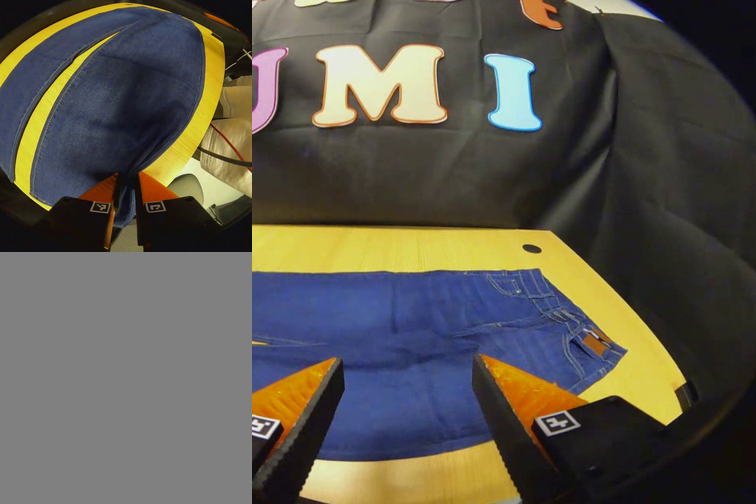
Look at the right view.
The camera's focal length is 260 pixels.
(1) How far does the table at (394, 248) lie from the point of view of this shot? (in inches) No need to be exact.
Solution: Somewhere near 24 in.
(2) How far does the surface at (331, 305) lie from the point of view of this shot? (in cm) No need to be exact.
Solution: Around 33 cm.
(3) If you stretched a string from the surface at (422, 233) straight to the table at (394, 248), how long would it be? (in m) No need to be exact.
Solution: Straight line: 0.13 m.
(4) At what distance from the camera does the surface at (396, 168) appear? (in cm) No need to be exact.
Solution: Around 61 cm.
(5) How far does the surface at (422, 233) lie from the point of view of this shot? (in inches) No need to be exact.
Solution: Looks like 28 in.
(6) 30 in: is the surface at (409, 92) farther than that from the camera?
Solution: No.
